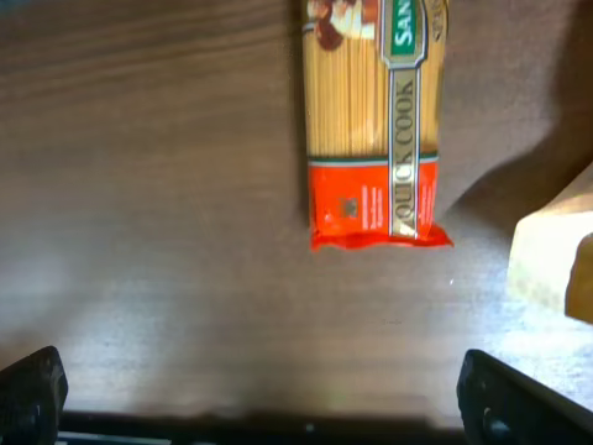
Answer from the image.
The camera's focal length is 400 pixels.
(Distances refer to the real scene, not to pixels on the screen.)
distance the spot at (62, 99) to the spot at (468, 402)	336 millimeters
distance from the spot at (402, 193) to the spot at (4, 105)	324 millimeters
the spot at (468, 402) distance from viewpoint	95 millimeters
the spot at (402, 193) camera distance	245 millimeters
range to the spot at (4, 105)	313 millimeters
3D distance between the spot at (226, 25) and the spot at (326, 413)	317 millimeters
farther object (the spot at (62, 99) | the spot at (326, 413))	the spot at (326, 413)
